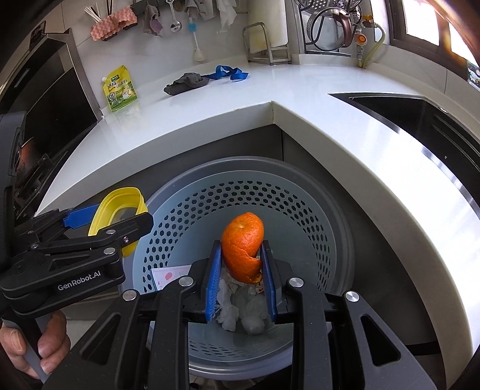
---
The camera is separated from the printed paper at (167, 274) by 25 centimetres.
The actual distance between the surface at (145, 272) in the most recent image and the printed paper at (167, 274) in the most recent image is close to 4 centimetres.
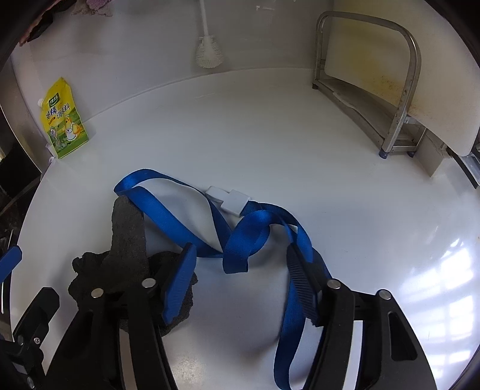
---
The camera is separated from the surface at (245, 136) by 21 centimetres.
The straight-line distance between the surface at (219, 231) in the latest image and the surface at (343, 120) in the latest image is 24 centimetres.
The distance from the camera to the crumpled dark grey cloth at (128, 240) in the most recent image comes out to 10 centimetres.
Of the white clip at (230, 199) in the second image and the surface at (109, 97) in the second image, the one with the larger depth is the surface at (109, 97) in the second image.
